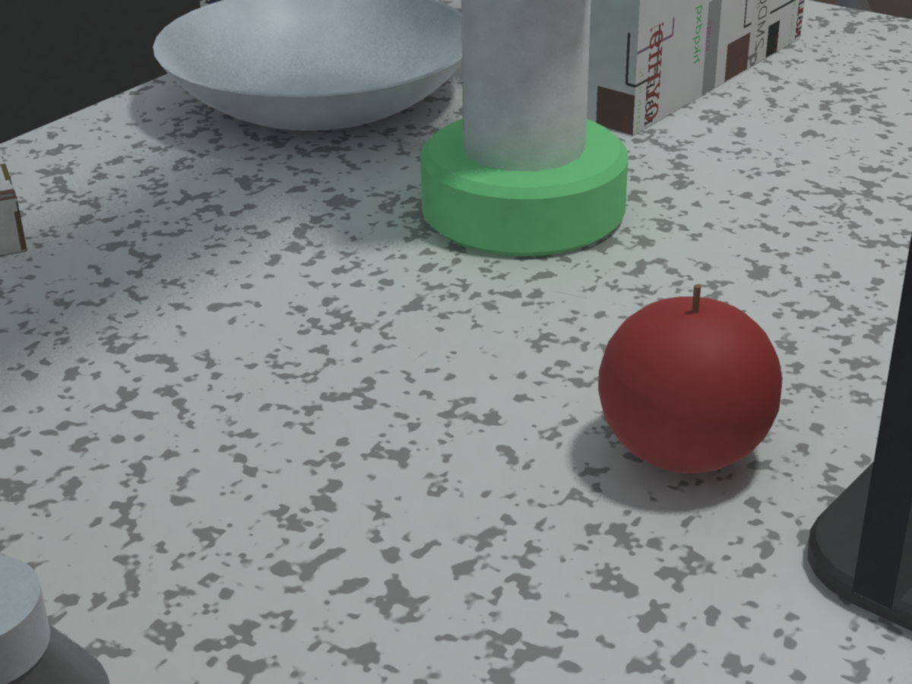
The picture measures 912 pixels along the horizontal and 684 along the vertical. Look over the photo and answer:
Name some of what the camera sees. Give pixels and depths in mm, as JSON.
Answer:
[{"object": "bowl", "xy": [312, 58], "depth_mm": 878}]

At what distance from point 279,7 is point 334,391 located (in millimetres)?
385

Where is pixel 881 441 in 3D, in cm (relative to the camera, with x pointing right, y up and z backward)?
(7.4, -1.7, -25.5)

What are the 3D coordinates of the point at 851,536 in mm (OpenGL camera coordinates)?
(130, -64, -480)

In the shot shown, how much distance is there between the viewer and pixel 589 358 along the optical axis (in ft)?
1.953

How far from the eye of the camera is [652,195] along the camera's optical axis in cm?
72.4

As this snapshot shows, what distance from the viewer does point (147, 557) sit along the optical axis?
0.491 meters

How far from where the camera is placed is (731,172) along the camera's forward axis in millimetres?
746

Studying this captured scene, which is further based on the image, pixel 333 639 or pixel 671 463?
pixel 671 463

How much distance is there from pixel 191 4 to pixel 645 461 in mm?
937

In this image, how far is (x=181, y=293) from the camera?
2.120ft

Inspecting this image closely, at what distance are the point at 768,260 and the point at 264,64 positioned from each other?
0.352m

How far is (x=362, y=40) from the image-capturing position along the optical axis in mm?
881

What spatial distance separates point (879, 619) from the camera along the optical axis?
0.460 meters

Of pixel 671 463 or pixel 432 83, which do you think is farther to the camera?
pixel 432 83

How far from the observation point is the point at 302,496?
0.519 m

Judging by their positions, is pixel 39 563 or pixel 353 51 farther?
pixel 353 51

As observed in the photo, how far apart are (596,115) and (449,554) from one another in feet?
1.219
